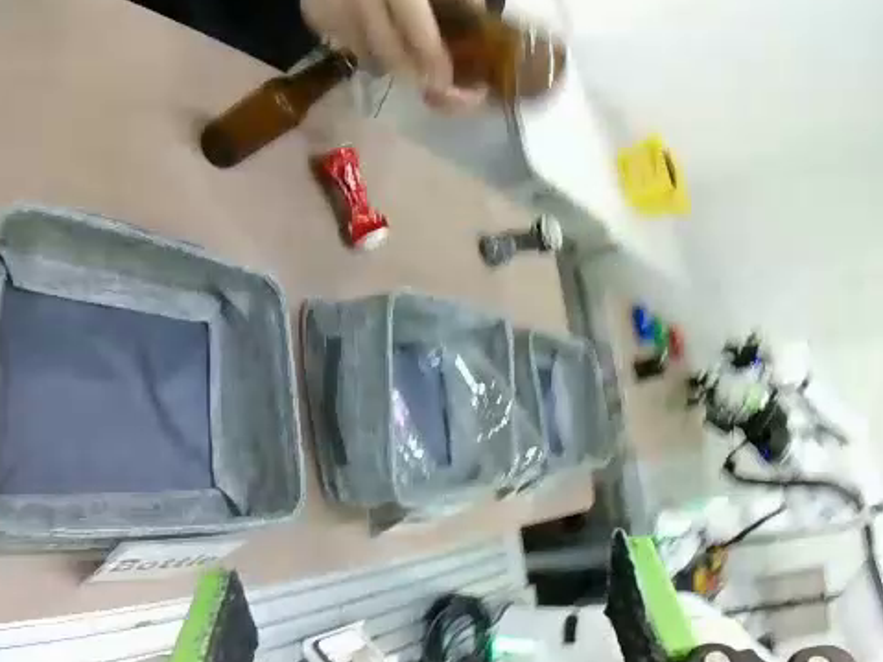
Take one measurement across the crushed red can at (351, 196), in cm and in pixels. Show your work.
Real span ~ 12.7 cm
Endpoints: (331, 152), (374, 246)
Span in pixels = sqrt((374 - 331)**2 + (246 - 152)**2) = 103 px
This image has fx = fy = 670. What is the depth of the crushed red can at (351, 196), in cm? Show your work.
Distance = focal length * real span / span in pixels = 670 * 12.7 / 103 = 82.6 cm
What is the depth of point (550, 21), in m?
1.867
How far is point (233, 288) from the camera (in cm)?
59.6
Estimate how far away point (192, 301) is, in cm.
59.1
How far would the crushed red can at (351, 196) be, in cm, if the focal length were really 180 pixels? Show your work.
Distance = focal length * real span / span in pixels = 180 * 12.7 / 103 = 22.2 cm
